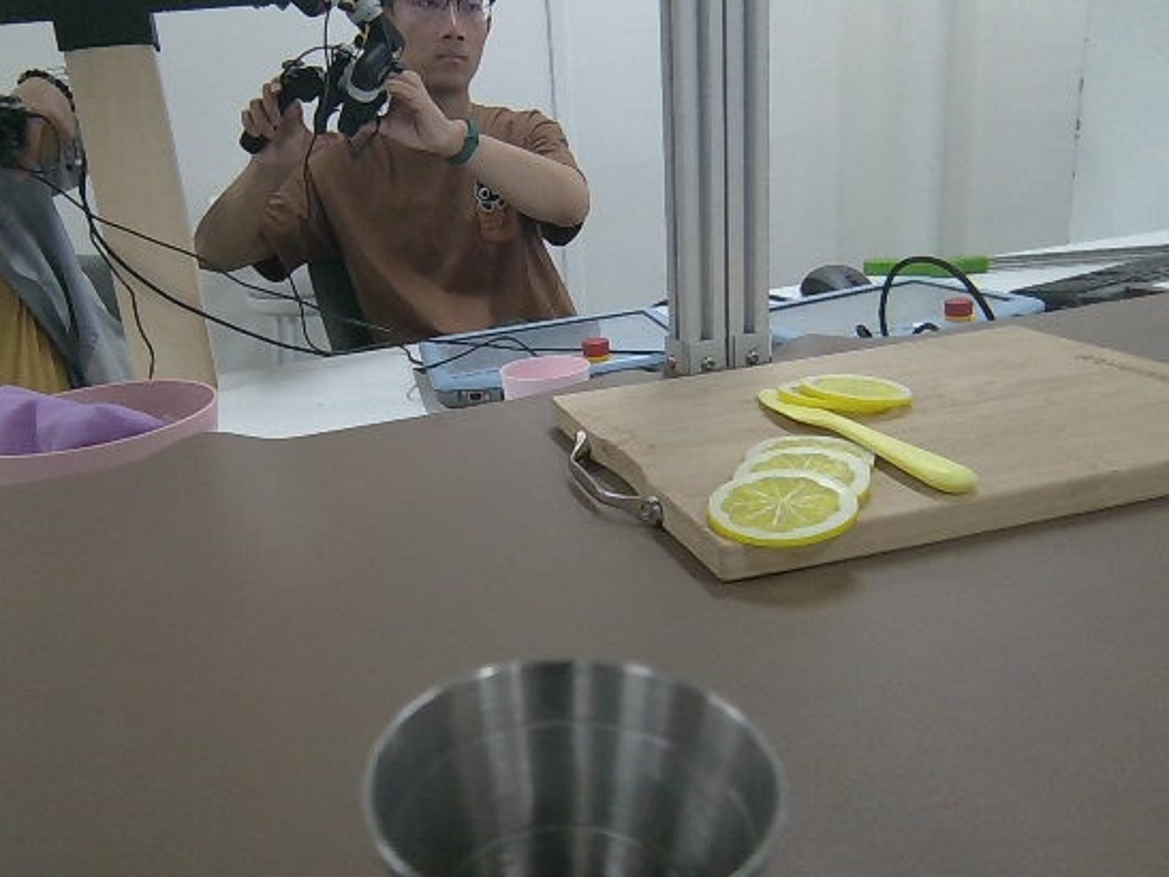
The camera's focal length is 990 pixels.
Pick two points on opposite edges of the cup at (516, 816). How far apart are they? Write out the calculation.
True size ~ 8.4 cm
Edges: (366, 816), (783, 816)
Size in pixels = 783 - 366 = 417 px
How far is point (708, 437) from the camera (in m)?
0.510
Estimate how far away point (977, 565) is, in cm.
39.2
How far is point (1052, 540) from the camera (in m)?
0.405
